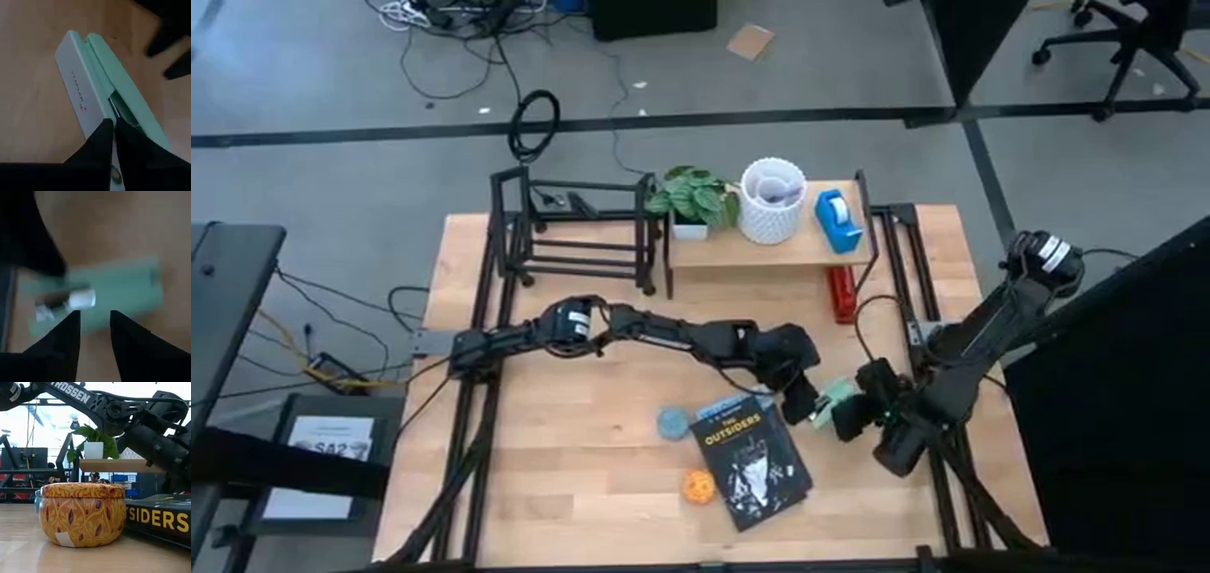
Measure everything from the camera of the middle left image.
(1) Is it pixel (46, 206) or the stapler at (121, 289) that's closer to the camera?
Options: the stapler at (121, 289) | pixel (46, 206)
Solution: the stapler at (121, 289)
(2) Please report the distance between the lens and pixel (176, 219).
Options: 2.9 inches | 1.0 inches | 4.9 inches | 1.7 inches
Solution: 4.9 inches
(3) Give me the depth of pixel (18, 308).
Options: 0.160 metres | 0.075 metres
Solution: 0.160 metres
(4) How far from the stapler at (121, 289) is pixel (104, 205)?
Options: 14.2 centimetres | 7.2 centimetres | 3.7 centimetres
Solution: 7.2 centimetres
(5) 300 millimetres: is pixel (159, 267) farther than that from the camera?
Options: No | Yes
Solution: No
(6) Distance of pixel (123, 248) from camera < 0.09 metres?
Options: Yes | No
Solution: No
